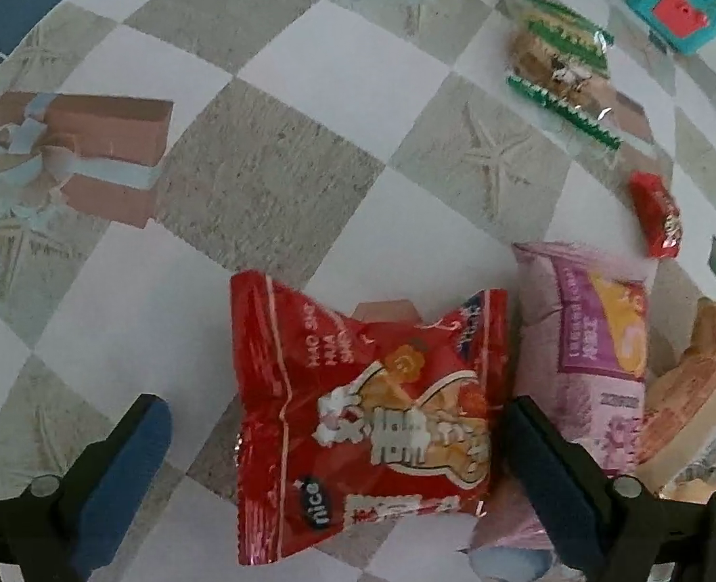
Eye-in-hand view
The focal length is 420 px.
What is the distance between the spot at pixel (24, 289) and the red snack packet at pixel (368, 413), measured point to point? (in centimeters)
It's about 12.1 cm.
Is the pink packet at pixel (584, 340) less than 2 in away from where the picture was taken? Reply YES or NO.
NO
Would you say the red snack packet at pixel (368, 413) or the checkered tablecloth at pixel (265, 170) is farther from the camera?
The checkered tablecloth sits farther back.
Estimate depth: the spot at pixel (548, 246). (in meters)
Close to 0.129 m.
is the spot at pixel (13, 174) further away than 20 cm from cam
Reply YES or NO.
NO
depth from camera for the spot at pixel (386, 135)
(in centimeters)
Roughly 14.4 cm.
